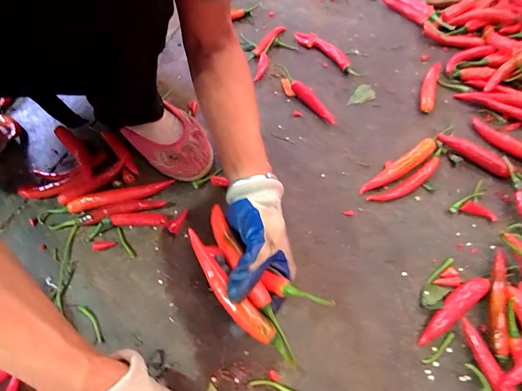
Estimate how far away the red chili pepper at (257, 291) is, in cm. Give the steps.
Opposite edges: (210, 211), (295, 361)
Actual size ≈ 17.2 cm
Apparent size = √((295 − 210)² + (361 − 211)²) = 172 px
Focal length ≈ 320 px
Distance from the camera = focal length × actual size ÷ apparent size = 320 × 17.2 ÷ 172 = 32.0 cm
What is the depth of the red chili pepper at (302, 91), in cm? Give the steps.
Opposite edges: (277, 64), (334, 124)
Actual size ≈ 13.8 cm
Apparent size = √((334 − 277)² + (124 − 64)²) = 83 px
Distance from the camera = focal length × actual size ÷ apparent size = 320 × 13.8 ÷ 83 = 53.2 cm
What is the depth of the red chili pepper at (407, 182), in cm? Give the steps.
Opposite edges: (366, 200), (439, 157)
Actual size ≈ 11.9 cm
Apparent size = √((439 − 366)² + (200 − 157)²) = 85 px
Distance from the camera = focal length × actual size ÷ apparent size = 320 × 11.9 ÷ 85 = 44.8 cm
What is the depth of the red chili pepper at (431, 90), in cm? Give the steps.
Opposite edges: (436, 62), (427, 113)
Actual size ≈ 8.7 cm
Apparent size = √((436 − 427)² + (113 − 62)²) = 52 px
Distance from the camera = focal length × actual size ÷ apparent size = 320 × 8.7 ÷ 52 = 53.5 cm
